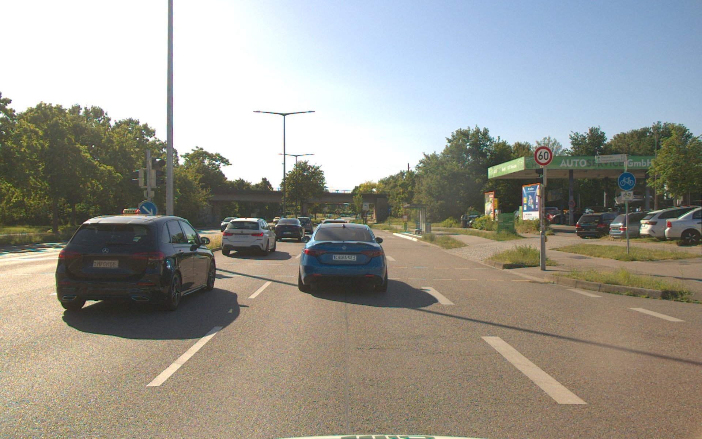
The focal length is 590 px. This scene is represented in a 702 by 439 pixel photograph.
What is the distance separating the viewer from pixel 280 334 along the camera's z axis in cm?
793

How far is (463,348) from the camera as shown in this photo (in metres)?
7.11

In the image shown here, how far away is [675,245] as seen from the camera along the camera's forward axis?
24914 mm

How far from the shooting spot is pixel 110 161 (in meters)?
68.8

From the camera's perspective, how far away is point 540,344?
7.51m

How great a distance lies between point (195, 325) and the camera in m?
8.56

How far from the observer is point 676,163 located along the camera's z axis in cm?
2842

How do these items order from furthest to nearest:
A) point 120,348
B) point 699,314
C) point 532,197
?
point 532,197, point 699,314, point 120,348

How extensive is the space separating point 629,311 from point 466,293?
3367 mm

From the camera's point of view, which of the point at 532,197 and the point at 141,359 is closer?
the point at 141,359

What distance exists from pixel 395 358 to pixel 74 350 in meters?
3.72

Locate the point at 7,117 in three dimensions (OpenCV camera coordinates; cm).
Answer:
(-2532, -682, 4278)

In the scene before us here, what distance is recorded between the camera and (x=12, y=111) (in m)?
43.8

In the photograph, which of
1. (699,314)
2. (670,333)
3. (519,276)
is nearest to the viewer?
(670,333)

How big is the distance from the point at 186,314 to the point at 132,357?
285 centimetres

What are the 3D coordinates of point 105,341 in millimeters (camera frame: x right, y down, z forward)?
(-3202, 1523, 7532)

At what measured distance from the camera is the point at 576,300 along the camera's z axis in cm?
1172

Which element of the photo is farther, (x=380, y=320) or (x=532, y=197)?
(x=532, y=197)

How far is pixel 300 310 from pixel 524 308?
13.1 feet

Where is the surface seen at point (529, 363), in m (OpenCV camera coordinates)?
(1.89, 1.54, 6.46)

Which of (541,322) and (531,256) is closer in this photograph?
(541,322)

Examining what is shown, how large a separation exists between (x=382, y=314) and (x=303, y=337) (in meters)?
2.28

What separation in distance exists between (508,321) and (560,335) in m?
1.18
